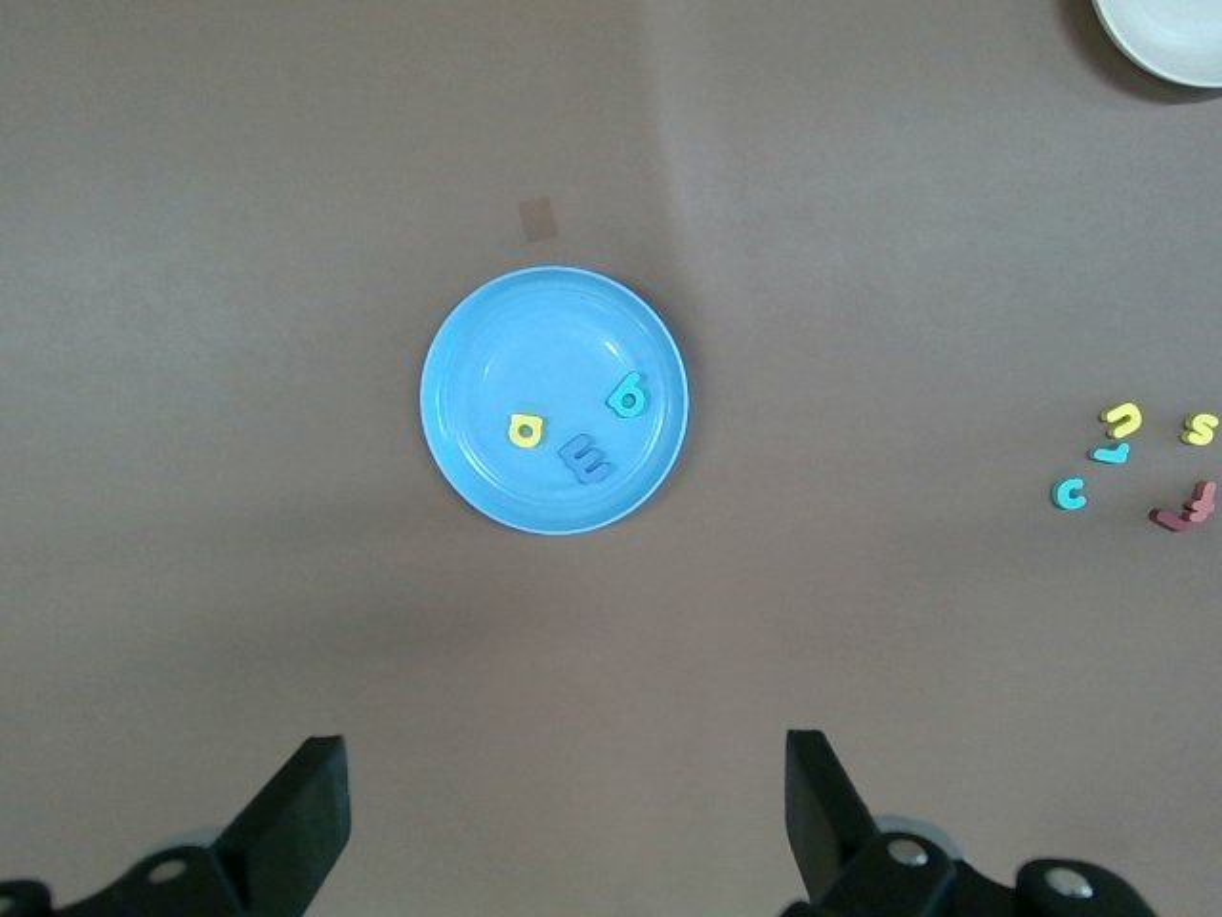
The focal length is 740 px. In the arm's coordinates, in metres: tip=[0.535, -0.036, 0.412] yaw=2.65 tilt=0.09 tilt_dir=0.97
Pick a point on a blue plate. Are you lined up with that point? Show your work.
Blue plate: pixel (554, 386)
Going straight down, the gripper lands at: (608, 453)
Gap right in the image ≈ -0.040 m
Gap up in the image ≈ 0.051 m
Image right, in the arm's axes = (cos(yaw), sin(yaw)) = (cos(2.65), sin(2.65)) = (-0.882, 0.472)
Image up, in the arm's axes = (-sin(yaw), cos(yaw)) = (-0.472, -0.882)
Move = gap right * image right + gap up * image up = -0.040 * (-0.882, 0.472) + 0.051 * (-0.472, -0.882) = (0.011, -0.064) m
New position = tip + move = (0.535, -0.036) + (0.011, -0.064) = (0.546, -0.100) m
Length of the move = sqrt(0.011^2 + (-0.064)^2) = 0.065 m
Lined up (within 0.02 m)? 0.065 >= 0.02, so no
